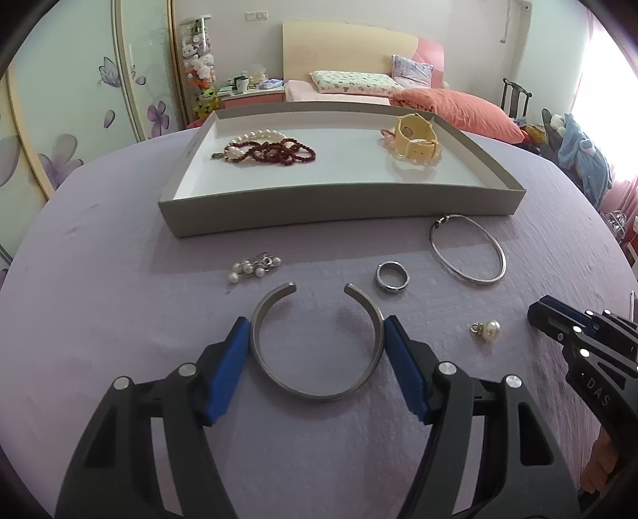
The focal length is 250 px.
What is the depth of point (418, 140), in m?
0.210
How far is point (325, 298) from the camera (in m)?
0.139
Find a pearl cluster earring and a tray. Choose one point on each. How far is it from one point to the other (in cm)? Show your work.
Pearl cluster earring: at (258, 265), depth ≈ 14.9 cm
Tray: at (193, 201), depth ≈ 13.9 cm
Gap in the image plane ≈ 5.9 cm
Depth gap = 14.9 - 13.9 = 1.0 cm
Total distance = √(gap in the image plane² + depth gap²) = √(5.9² + 1.0²) = 6.0 cm
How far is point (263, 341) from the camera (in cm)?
12.1
